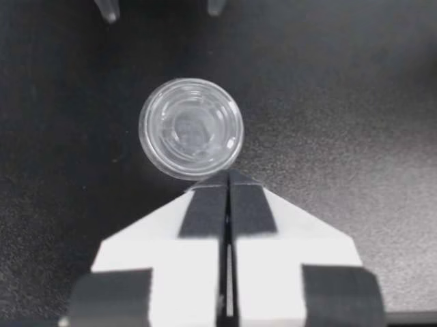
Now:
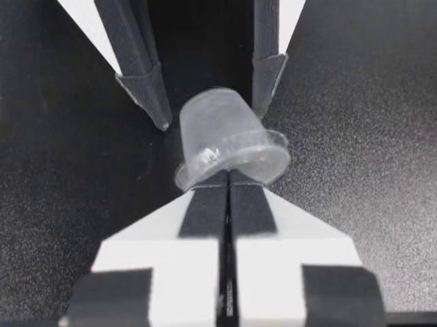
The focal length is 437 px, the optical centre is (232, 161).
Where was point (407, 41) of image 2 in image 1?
[353, 61]
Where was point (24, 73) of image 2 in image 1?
[17, 62]
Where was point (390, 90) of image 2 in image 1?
[337, 101]
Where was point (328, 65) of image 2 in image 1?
[285, 76]
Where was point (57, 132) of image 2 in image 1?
[44, 115]
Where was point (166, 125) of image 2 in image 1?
moved
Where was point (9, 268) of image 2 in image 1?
out of view
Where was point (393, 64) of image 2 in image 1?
[340, 79]
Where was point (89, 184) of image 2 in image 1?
[70, 163]
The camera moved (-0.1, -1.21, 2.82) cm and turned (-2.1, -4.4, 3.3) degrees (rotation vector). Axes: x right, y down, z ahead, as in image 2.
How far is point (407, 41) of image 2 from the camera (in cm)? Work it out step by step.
Same point in image 1: (353, 61)
Lens distortion: small
Without the rotation = (353, 61) rotated by (2.1, 4.4, -3.3) degrees = (385, 33)
Shift in x = 385 - 407 = -22 px
Pixels from centre = 385 - 232 = 153 px
Depth = (focal length * move right - pixels from centre * move ahead) / shift = (437 * (-0.1) - 153 * 2.82) / (-22) = (-43.7 - 431.46) / (-22) = -475.16 / (-22) = 21.6 cm
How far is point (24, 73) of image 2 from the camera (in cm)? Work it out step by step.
Same point in image 1: (17, 62)
Lens distortion: small
Without the rotation = (17, 62) rotated by (2.1, 4.4, -3.3) degrees = (50, 60)
Shift in x = 50 - 24 = 26 px
Pixels from centre = 50 - 232 = -182 px
Depth = (focal length * move right - pixels from centre * move ahead) / shift = (437 * (-0.1) - (-182) * 2.82) / 26 = (-43.7 - (-513.24)) / 26 = 469.54 / 26 = 18.1 cm
